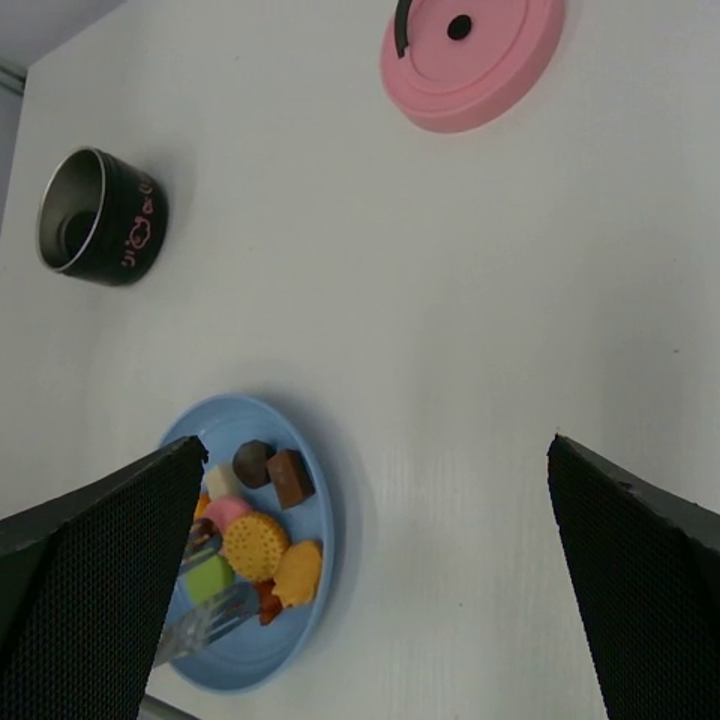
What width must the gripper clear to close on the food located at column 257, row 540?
4.1cm.
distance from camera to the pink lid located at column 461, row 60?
36.4cm.
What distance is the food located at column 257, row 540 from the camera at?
39.0cm.
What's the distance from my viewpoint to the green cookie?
41.6cm.
